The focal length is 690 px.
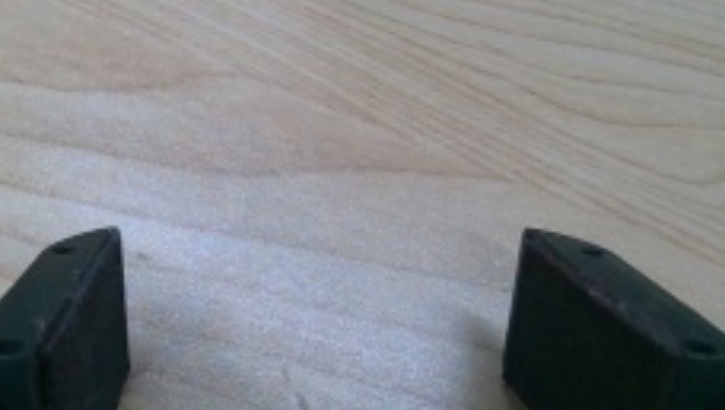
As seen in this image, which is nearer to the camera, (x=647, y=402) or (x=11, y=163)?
(x=647, y=402)

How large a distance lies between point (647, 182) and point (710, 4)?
53 mm

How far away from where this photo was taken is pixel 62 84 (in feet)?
0.431

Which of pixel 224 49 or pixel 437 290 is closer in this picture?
pixel 437 290

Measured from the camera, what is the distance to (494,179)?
0.132 metres

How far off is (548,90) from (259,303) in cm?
7.4

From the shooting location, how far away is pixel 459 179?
0.131 m

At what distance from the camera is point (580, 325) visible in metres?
0.082

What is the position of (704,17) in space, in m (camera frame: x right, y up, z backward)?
(0.072, 0.040, -0.162)

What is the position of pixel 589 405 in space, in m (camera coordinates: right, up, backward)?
(0.025, -0.022, -0.080)

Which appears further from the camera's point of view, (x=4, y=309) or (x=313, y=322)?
(x=313, y=322)

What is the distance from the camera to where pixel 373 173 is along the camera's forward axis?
0.424 feet

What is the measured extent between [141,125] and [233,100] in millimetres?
19

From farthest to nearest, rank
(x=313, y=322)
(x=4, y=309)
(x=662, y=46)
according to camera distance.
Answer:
(x=662, y=46) → (x=313, y=322) → (x=4, y=309)

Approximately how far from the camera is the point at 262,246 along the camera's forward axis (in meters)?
0.118

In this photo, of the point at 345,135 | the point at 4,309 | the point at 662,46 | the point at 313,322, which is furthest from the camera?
the point at 662,46

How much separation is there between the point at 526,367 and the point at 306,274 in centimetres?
3.8

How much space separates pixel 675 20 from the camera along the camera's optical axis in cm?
16.1

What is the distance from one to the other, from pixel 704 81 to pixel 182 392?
0.120 m

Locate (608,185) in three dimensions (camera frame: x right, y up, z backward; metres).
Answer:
(0.044, 0.003, -0.134)

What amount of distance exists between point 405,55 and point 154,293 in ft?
0.234

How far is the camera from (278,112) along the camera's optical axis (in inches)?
5.28

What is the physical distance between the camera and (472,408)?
4.24 inches
